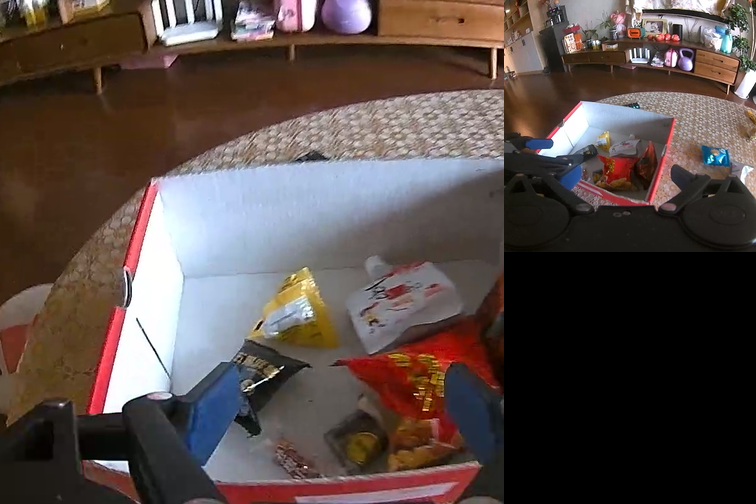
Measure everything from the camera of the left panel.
**I'd like the distance from the camera to the red chip bag at pixel [417, 365]. Reply in plain English.**
Close to 24.3 cm.

**Depth reading at the long wooden sideboard at pixel [221, 27]? Reply in plain English.**
I'd estimate 164.2 cm.

**As seen in the photo, which lies farther from the camera: the point at [440, 410] or the white stool at pixel [11, 336]? Reply in plain English.**
The white stool at pixel [11, 336] is further.

**Please determine how far apart the white spout pouch at pixel [402, 302] and the white stool at pixel [11, 336] are. Reply in plain English.**
74.6 cm

**Would the yellow packet at pixel [298, 314] be more than 70 cm from the camera in this shot?**
no

